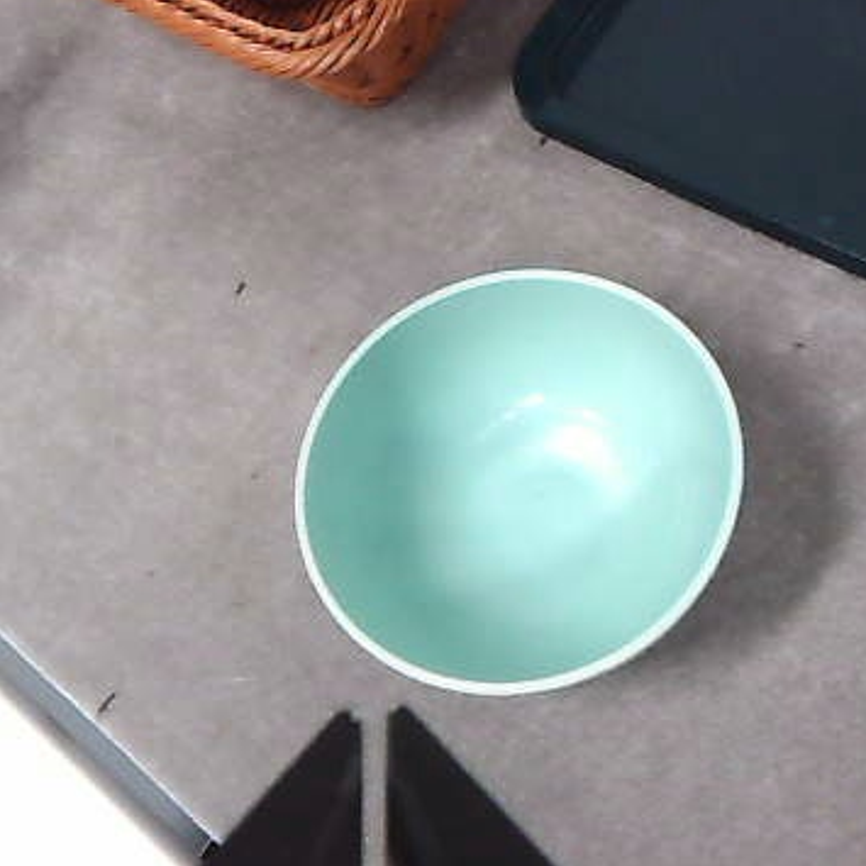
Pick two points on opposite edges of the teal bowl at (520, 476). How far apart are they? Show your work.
Physical size ≈ 11.8 cm
Opposite edges: (296, 483), (742, 483)
Size in pixels = 742 - 296 = 446 px
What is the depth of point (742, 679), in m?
0.305
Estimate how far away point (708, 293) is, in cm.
34.8
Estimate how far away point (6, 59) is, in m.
0.503
